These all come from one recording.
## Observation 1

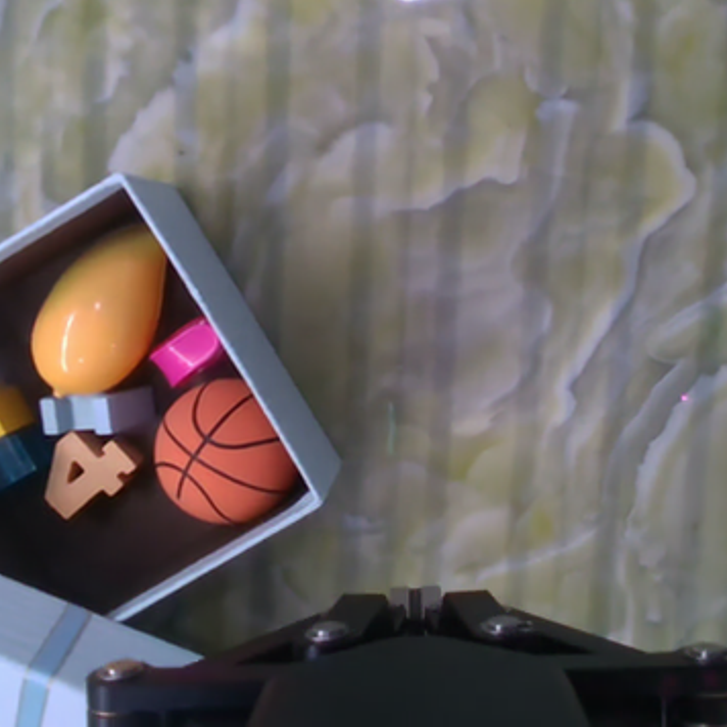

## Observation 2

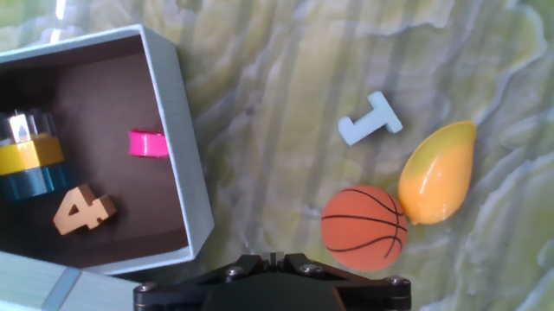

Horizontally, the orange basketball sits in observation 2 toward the right.
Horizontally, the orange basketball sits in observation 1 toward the left.
